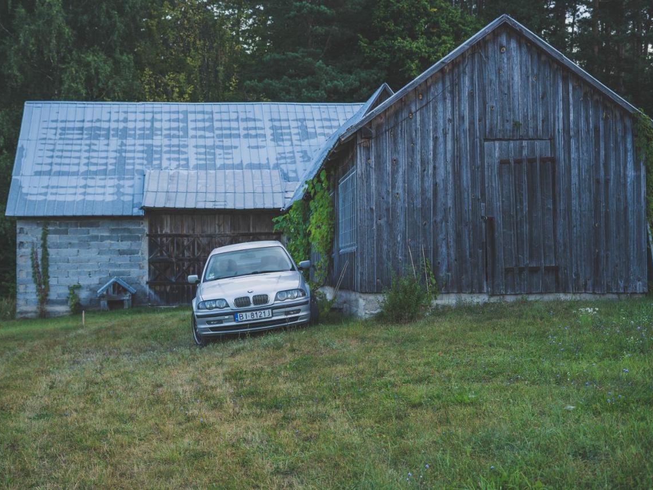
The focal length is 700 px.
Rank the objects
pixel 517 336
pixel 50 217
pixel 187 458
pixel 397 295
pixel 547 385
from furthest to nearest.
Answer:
pixel 50 217 → pixel 397 295 → pixel 517 336 → pixel 547 385 → pixel 187 458

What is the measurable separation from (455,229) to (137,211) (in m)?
11.4

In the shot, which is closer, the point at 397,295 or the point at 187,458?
the point at 187,458

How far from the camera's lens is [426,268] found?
482 inches

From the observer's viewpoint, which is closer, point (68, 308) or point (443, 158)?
point (443, 158)

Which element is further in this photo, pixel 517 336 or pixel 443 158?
pixel 443 158

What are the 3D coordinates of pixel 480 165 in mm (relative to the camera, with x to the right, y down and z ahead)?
(2793, -1444, 12659)

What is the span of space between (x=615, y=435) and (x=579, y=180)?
30.5ft

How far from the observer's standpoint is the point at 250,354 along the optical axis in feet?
30.4

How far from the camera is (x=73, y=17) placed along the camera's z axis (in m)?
32.0

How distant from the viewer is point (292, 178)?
22252 mm

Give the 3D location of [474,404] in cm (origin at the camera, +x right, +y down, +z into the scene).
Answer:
(118, 127, 557)

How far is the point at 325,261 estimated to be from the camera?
14.8m

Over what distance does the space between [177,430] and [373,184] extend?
24.2 ft

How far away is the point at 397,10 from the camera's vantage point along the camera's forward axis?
108 feet

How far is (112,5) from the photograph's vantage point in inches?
1284

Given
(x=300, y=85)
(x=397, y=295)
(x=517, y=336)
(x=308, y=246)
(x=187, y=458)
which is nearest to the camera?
(x=187, y=458)

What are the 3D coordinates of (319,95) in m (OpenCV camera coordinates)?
(-0.35, -6.90, 32.12)

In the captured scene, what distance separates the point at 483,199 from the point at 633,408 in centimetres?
808

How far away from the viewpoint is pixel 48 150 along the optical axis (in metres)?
22.5

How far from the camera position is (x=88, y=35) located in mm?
33152

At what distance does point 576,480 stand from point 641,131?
34.7 feet

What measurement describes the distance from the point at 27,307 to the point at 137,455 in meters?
17.2
